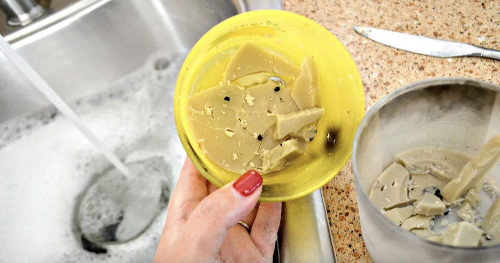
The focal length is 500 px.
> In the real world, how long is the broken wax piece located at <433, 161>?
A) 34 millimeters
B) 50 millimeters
B
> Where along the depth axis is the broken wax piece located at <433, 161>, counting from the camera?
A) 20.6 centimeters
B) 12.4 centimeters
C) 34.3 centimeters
C
